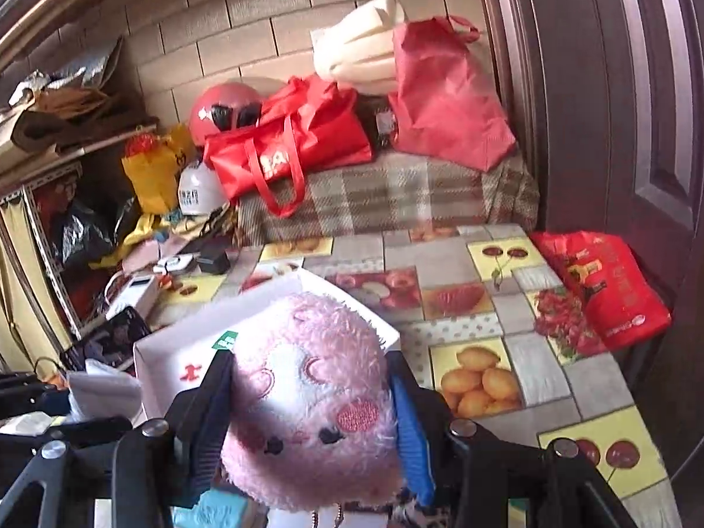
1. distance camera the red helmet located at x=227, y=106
~904mm
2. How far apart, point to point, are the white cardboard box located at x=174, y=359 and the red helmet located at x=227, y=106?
~699mm
